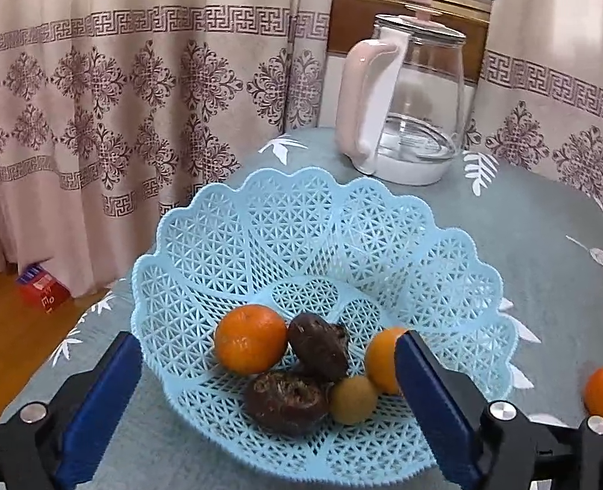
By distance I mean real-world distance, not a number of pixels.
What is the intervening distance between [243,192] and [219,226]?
0.03 m

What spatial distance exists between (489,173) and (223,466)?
0.49m

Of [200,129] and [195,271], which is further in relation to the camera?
[200,129]

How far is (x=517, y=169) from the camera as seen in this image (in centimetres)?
50.5

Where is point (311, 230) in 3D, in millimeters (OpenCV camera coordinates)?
(7, -11, 277)

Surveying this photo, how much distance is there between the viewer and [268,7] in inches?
20.03

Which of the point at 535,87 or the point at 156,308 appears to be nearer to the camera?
the point at 156,308

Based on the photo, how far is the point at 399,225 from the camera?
269 millimetres

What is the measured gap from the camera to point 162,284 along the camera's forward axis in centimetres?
19.3

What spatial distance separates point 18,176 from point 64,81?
38.3cm

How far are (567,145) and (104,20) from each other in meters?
0.87

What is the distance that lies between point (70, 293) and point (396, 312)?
3.988ft

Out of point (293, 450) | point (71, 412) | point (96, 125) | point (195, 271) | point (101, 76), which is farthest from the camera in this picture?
point (96, 125)

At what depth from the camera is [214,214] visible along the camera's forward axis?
23.9 cm

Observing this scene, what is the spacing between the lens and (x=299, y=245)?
273 millimetres

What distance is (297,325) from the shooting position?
0.19 metres

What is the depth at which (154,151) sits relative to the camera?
0.68m

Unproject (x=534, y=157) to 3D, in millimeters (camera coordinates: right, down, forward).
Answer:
(416, -151, 553)

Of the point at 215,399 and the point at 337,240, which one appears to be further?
the point at 337,240

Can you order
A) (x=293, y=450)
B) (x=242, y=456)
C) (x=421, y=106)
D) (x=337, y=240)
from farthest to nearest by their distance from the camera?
(x=421, y=106) → (x=337, y=240) → (x=293, y=450) → (x=242, y=456)

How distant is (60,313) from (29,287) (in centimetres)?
14.9

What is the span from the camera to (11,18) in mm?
623

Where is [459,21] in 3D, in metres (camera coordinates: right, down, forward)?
(0.271, -0.364, 0.494)
